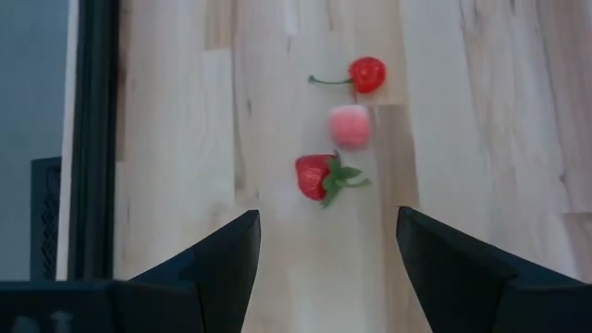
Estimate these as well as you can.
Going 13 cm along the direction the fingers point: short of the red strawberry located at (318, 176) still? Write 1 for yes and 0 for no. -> 0
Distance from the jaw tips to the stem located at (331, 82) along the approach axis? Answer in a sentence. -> Looking down the gripper's axis, the fingertips are behind the stem located at (331, 82) by 13.7 cm.
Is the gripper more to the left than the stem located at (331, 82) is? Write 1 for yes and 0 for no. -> 1
